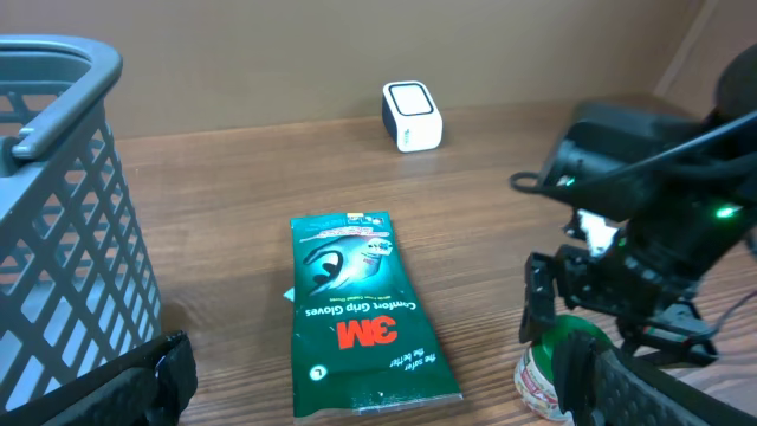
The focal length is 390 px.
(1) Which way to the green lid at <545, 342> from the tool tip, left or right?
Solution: right
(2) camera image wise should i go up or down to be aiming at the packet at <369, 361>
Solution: down
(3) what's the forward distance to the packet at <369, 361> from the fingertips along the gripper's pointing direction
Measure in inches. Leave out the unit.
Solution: 6.9
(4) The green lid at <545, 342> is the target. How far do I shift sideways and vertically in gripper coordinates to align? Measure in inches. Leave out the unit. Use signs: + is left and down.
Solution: -5.6, 6.8
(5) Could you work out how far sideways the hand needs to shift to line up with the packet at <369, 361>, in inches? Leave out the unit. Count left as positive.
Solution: 0.4
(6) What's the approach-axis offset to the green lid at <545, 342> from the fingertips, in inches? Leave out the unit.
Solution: 7.0
